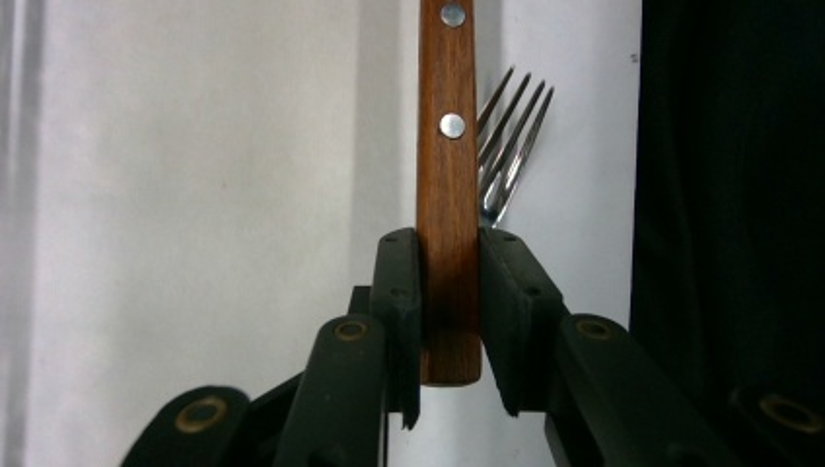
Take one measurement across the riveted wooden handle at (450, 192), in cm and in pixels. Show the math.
True span ≈ 1.2 cm
Opposite edges: (416, 193), (477, 192)
Apparent span = √((477 − 416)² + (193 − 192)²) = 61 px
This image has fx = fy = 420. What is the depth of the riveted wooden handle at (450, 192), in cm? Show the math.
Depth = focal length × true span / apparent span = 420 × 1.2 / 61 = 8.3 cm
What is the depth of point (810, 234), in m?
0.165
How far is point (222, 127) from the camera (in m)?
0.151
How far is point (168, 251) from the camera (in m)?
0.151
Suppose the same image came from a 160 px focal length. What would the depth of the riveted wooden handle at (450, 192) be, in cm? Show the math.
Depth = focal length × true span / apparent span = 160 × 1.2 / 61 = 3.1 cm
